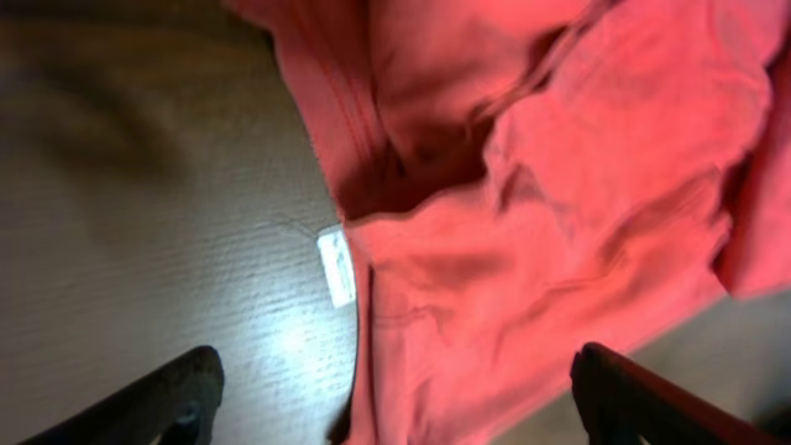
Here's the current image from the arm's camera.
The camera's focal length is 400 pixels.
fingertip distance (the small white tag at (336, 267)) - 75 mm
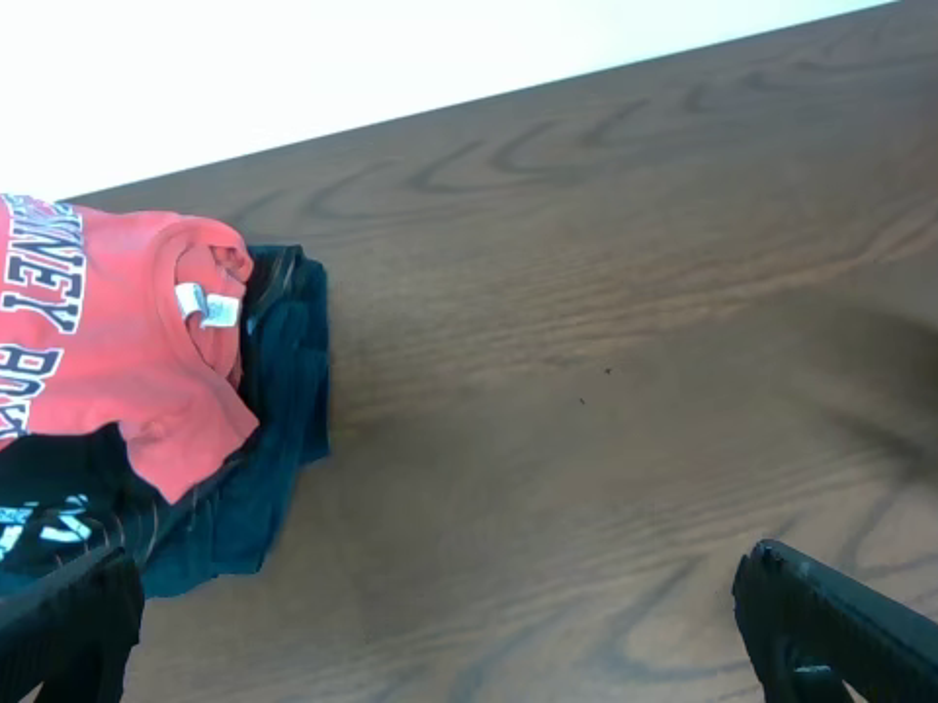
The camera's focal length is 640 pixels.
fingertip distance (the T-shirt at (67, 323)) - 396 mm
